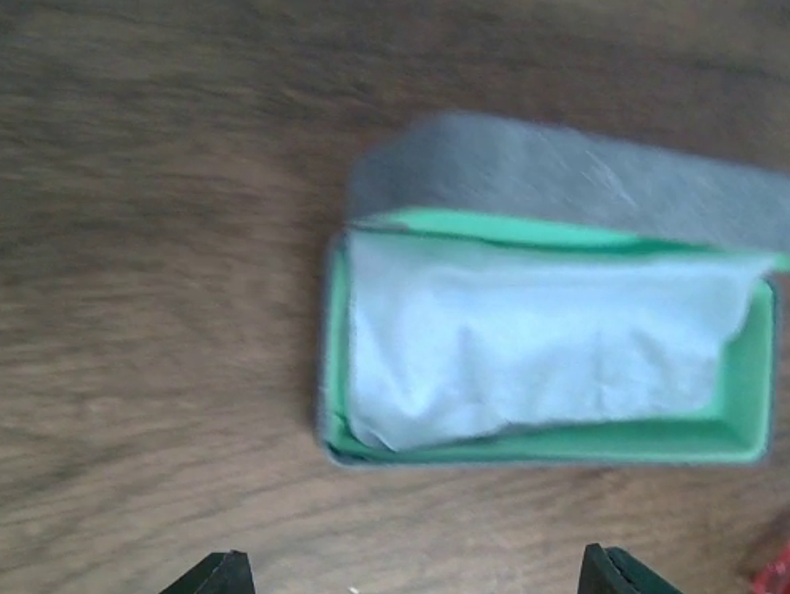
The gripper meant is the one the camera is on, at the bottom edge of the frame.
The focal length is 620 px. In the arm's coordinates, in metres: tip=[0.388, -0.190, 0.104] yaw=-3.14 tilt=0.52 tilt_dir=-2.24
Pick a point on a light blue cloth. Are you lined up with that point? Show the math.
Light blue cloth: pixel (479, 339)
Where the gripper would land: (310, 467)
Offset right in the image: about 0.053 m
Offset up in the image: about 0.037 m
Image right, in the arm's axes = (cos(yaw), sin(yaw)) = (cos(-3.14), sin(-3.14)) = (-1.000, -0.002)
Image up, in the arm's axes = (-sin(yaw), cos(yaw)) = (0.002, -1.000)
Move = offset right * image right + offset up * image up = 0.053 * (-1.000, -0.002) + 0.037 * (0.002, -1.000) = (-0.053, -0.037) m
Goal = tip + move = (0.388, -0.190) + (-0.053, -0.037) = (0.335, -0.227) m
Length of the move = sqrt((-0.053)^2 + (-0.037)^2) = 0.065 m
Lined up (within 0.02 m)? 0.065 >= 0.02, so no
